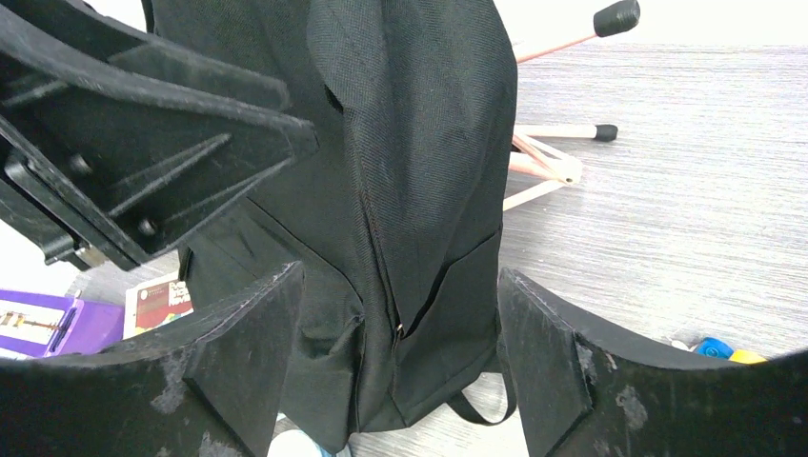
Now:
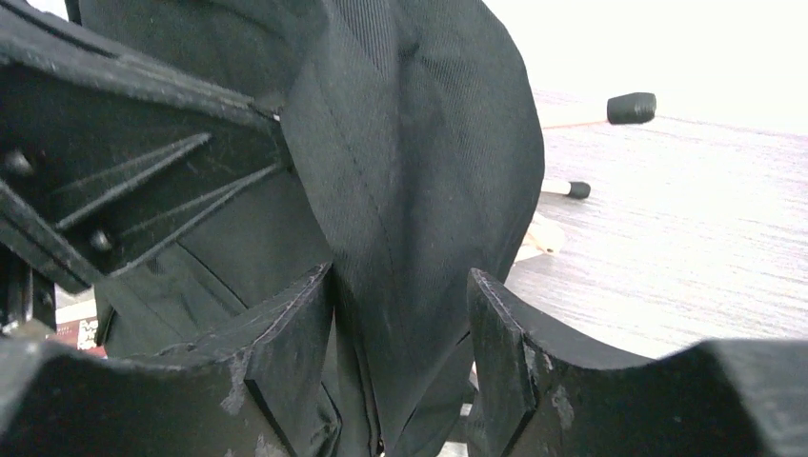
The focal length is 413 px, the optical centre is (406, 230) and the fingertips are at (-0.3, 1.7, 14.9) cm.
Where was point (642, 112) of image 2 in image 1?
[624, 18]
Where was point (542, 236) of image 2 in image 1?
[561, 168]
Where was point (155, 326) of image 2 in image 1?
[221, 258]
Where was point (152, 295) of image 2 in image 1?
[218, 234]
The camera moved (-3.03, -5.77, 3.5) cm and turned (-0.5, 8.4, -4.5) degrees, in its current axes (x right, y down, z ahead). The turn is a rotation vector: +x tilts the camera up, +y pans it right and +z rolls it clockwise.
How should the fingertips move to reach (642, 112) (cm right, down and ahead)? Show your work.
Match in image 1: (624, 18)
Lens distortion: small
With the camera's turn undone = (624, 18) rotated by (0.5, -8.4, 4.5) degrees = (567, 42)
Parallax in x = 567 - 642 = -75 px
Pixels from centre = 567 - 406 = 161 px
Depth = (focal length * move right - pixels from centre * move ahead) / parallax = (413 * (-3.03) - 161 * 3.5) / (-75) = (-1251.39 - 563.5) / (-75) = -1814.89 / (-75) = 24.2 cm
Right of the camera = (x - centre x) * depth / focal length = (642 - 406) * 24.2 / 413 = 13.8 cm
Down from the camera = (y - centre y) * depth / focal length = (112 - 230) * 24.2 / 413 = -6.9 cm
From the fingertips = (right, down, depth) - fingertips = (13.8, -6.9, 24.2) - (-0.3, 1.7, 14.9) = (14.1, -8.6, 9.3) cm
Is that point where the fingertips would close? no
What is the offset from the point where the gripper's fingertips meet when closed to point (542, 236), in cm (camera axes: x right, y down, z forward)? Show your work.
Match in image 1: (561, 168)
Lens distortion: small
With the camera's turn undone = (561, 168) rotated by (0.5, -8.4, 4.5) degrees = (500, 177)
Parallax in y = 177 - 236 = -59 px
Pixels from centre = 177 - 230 = -53 px
Depth = (focal length * move down - pixels from centre * move ahead) / parallax = (413 * (-5.77) - (-53) * 3.5) / (-59) = (-2383.01 - (-185.5)) / (-59) = -2197.51 / (-59) = 37.2 cm
Right of the camera = (x - centre x) * depth / focal length = (542 - 406) * 37.2 / 413 = 12.2 cm
Down from the camera = (y - centre y) * depth / focal length = (236 - 230) * 37.2 / 413 = 0.5 cm
From the fingertips = (right, down, depth) - fingertips = (12.2, 0.5, 37.2) - (-0.3, 1.7, 14.9) = (12.5, -1.2, 22.3) cm
Is that point where the fingertips would close? no
